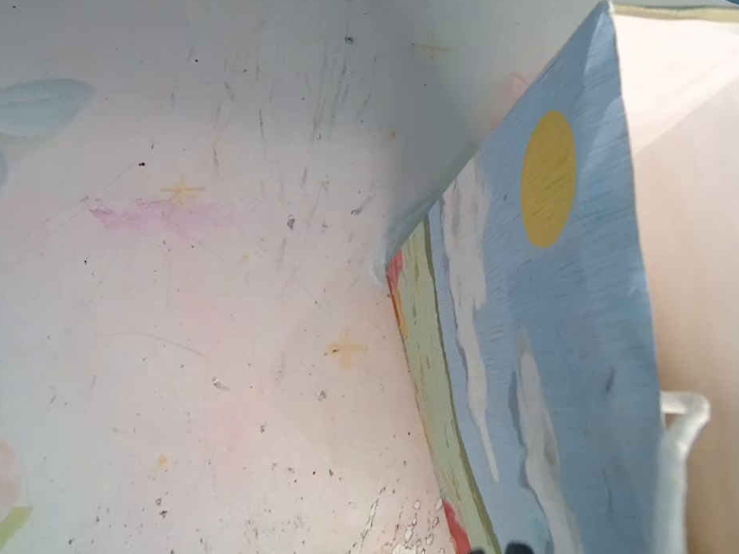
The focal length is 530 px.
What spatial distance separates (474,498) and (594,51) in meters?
0.188

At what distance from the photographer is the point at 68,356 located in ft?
1.156

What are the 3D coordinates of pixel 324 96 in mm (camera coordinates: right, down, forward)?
(-28, -119, 393)

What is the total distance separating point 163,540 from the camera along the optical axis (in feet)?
1.103

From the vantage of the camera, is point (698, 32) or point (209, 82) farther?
point (209, 82)

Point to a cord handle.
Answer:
(677, 442)

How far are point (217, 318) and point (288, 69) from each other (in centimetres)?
16.6

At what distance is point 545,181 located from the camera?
0.121 metres

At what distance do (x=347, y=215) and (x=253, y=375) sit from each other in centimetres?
11.0

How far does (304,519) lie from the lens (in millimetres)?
340

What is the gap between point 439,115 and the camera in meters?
0.396

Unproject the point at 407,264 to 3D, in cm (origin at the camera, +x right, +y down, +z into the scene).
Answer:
(2.4, -0.6, 30.4)

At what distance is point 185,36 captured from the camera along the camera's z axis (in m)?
0.395

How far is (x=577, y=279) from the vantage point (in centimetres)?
10.9

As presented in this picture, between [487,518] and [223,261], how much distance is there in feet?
0.749

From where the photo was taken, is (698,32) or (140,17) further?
(140,17)

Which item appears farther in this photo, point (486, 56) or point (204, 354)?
point (486, 56)

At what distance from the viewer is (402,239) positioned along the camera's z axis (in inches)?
14.78
